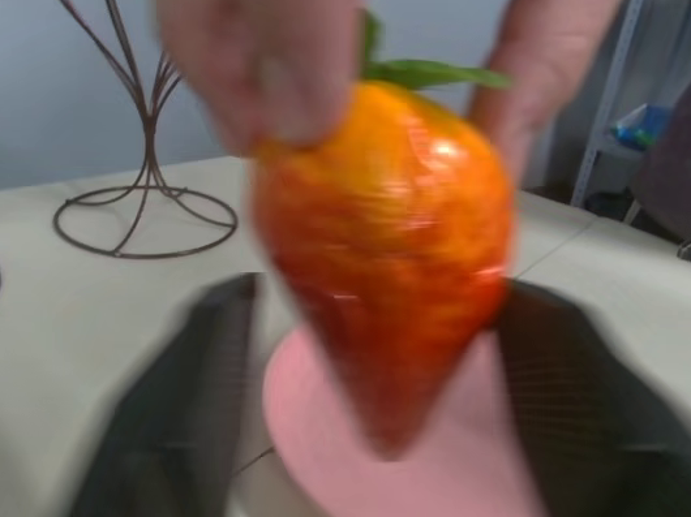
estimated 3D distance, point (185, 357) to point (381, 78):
6 centimetres
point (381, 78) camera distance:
10 centimetres
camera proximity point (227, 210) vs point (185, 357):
Point (185, 357)
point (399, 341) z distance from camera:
9 centimetres
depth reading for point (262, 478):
23 centimetres
